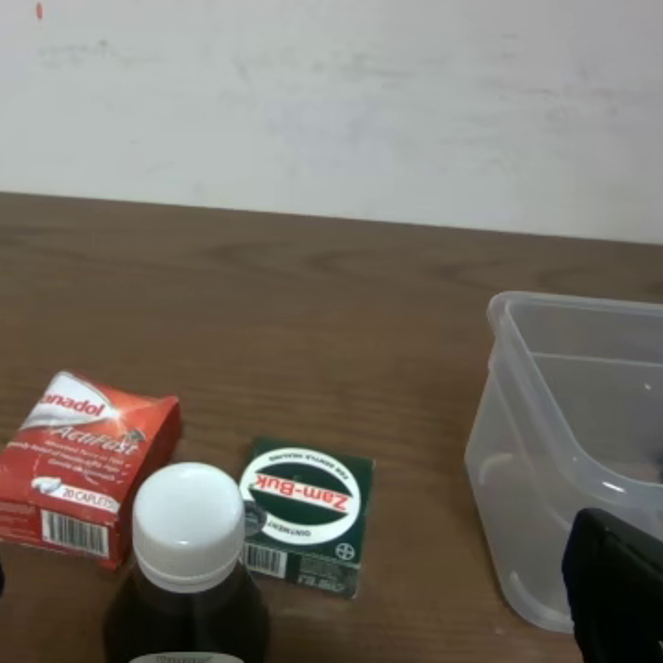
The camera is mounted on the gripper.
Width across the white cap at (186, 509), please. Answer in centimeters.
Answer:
About 3cm, judging by the image.
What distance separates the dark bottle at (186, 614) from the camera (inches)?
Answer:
Looks like 6in.
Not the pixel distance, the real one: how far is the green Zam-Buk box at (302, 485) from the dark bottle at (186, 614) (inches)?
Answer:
Around 5in.
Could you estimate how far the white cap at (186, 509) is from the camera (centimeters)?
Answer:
The depth is 16cm.
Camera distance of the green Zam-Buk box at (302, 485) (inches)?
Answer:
Maybe 11in.
